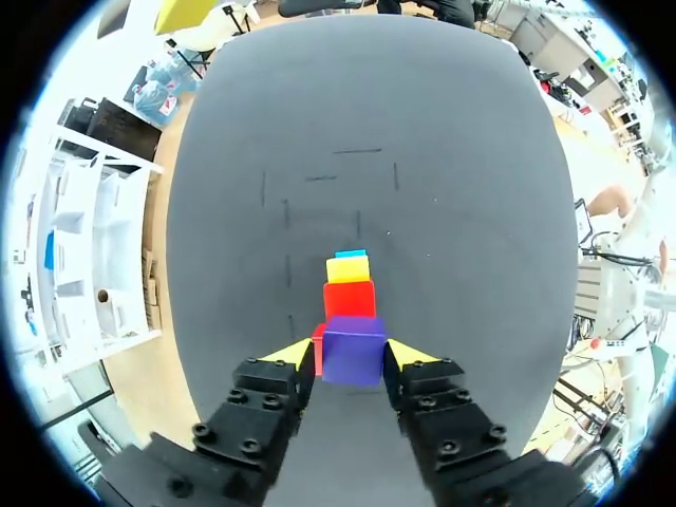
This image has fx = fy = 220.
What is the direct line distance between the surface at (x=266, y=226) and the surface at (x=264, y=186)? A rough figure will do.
5 cm
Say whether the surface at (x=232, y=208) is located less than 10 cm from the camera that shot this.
Nope
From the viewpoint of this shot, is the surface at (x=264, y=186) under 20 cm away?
Nope
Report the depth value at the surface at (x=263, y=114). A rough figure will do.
25 cm
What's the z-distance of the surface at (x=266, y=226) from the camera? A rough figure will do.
26 cm
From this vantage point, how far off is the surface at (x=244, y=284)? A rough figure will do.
26 cm
